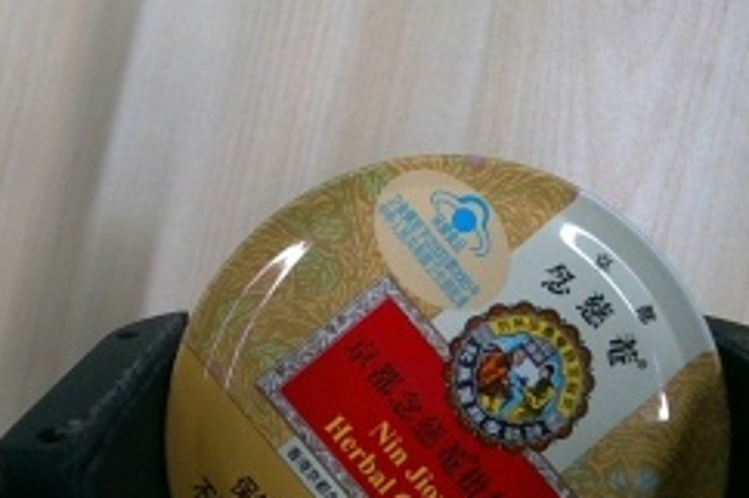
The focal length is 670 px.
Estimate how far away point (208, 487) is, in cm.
7.6
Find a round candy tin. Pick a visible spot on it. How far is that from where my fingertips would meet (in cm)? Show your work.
Where the fingertips would meet: at (435, 351), depth ≈ 11.2 cm
Round candy tin: at (450, 440), depth ≈ 7.4 cm
Ahead = object depth - fingertip depth = 7.4 - 11.2 = -3.8 cm
Right of the fingertips ≈ -0.2 cm
Down from the fingertips ≈ 0.8 cm
Total distance = sqrt(ahead^2 + right^2 + down^2) = sqrt((-3.8)^2 + (-0.2)^2 + 0.8^2) = 3.9 cm
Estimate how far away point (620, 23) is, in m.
0.16
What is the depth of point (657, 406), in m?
0.07
